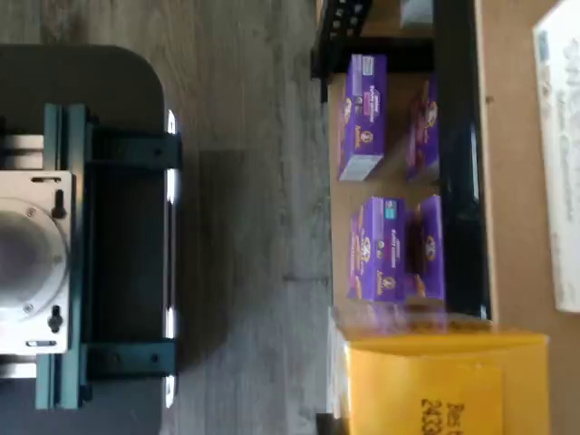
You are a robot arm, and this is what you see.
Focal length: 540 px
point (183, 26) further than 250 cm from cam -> no
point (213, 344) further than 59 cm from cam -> yes
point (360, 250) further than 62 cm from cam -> yes
